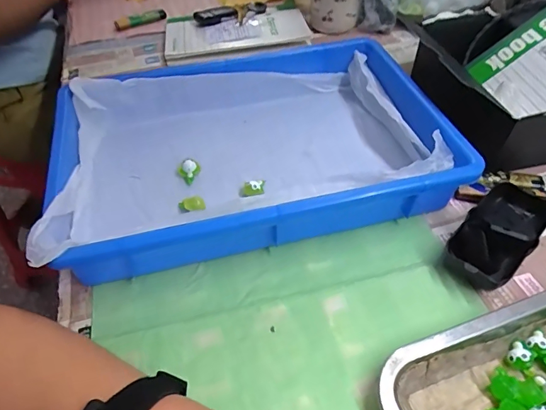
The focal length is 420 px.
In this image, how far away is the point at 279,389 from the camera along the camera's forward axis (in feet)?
0.957

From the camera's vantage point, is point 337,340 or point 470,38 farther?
point 470,38

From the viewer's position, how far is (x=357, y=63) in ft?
1.607

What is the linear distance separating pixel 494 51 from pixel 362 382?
0.397 m

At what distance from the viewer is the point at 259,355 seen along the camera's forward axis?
1.012 feet

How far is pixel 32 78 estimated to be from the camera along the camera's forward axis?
3.290 feet

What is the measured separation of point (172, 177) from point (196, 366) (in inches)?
8.12

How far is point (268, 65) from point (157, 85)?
14.0 centimetres

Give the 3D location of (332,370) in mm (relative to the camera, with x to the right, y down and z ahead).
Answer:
(42, 118, 300)

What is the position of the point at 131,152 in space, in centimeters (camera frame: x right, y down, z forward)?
(-16.1, -5.9, 47.0)

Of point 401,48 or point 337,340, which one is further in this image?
point 401,48

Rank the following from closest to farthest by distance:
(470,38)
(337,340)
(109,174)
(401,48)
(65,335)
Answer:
(65,335)
(337,340)
(109,174)
(470,38)
(401,48)

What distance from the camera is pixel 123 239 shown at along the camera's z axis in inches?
12.13

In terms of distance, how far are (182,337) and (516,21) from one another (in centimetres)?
48.7

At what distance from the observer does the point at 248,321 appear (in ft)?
1.071

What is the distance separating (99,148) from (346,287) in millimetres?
317

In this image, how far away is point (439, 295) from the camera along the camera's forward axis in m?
0.335

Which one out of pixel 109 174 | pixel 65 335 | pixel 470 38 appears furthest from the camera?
pixel 470 38

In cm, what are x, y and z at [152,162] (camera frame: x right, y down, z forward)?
(-13.2, -4.6, 45.3)

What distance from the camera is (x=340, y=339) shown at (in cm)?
31.6

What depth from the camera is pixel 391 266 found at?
1.184ft

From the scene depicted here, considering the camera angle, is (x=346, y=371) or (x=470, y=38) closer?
(x=346, y=371)

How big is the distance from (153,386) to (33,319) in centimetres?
10.4
